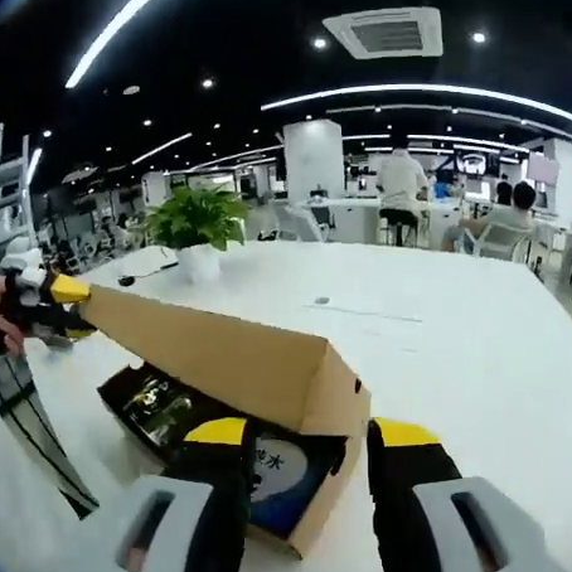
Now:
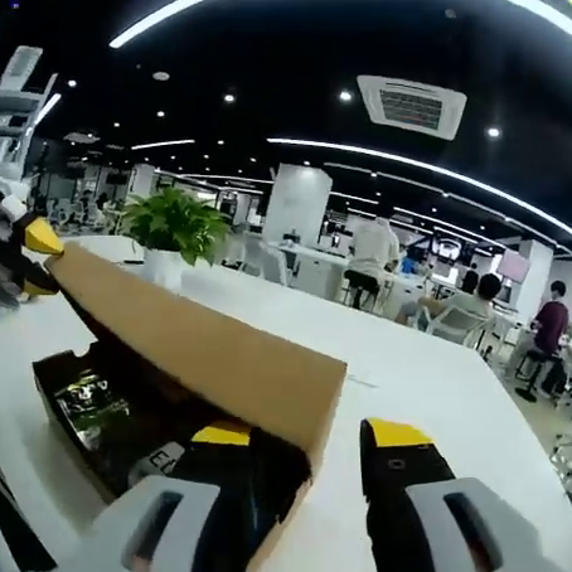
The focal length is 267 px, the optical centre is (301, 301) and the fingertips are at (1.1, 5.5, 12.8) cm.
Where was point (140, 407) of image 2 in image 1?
[197, 399]
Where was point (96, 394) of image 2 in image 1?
[159, 396]
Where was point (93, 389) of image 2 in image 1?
[157, 392]
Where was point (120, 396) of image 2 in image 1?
[180, 392]
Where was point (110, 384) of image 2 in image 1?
[169, 384]
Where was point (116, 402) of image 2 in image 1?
[178, 398]
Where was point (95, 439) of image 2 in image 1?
[164, 435]
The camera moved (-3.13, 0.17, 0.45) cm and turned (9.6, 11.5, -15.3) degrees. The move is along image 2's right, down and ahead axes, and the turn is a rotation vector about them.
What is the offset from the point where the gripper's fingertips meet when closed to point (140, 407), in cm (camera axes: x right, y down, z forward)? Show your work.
In image 1: (197, 399)
Lens distortion: too large to triangulate
Estimated depth ≈ 22.2 cm
Right of the camera ≈ -16.7 cm
Down from the camera ≈ 11.0 cm
From the fingertips = (right, down, depth) − fingertips = (-16.7, 11.0, 22.2) − (1.1, 5.5, 12.8) = (-17.8, 5.5, 9.4) cm
Would the fingertips close on that exact spot? no
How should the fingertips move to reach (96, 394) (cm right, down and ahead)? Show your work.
In image 1: (159, 396)
Lens distortion: too large to triangulate
Estimated depth ≈ 20.9 cm
Right of the camera ≈ -22.1 cm
Down from the camera ≈ 10.1 cm
From the fingertips = (right, down, depth) − fingertips = (-22.1, 10.1, 20.9) − (1.1, 5.5, 12.8) = (-23.2, 4.6, 8.1) cm
Would the fingertips close on that exact spot? no
